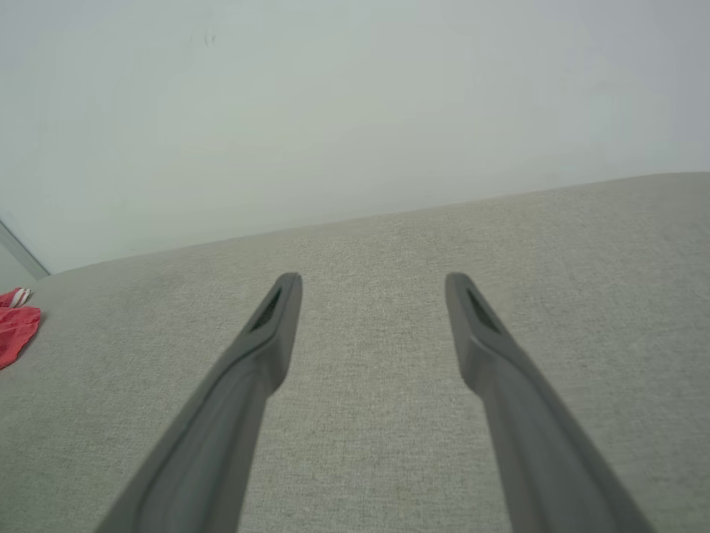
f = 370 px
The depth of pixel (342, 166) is 60.9 cm.
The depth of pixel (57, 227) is 78.4 cm.
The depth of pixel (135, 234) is 76.4 cm.
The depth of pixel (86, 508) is 24.3 cm.
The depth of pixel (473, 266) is 33.0 cm.
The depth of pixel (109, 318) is 42.1 cm.
